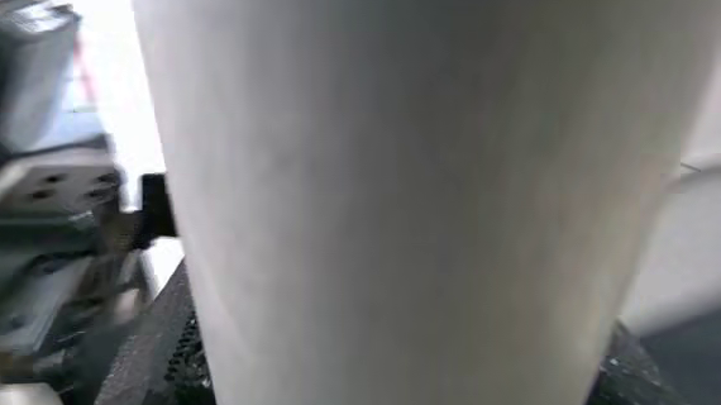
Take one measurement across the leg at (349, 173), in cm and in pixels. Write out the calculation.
True span ≈ 5.2 cm
Opposite edges: (167, 173), (673, 173)
Apparent span = 673 - 167 = 506 px
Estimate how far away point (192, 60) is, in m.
0.045
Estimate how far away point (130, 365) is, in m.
0.064
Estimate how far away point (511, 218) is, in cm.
4.5
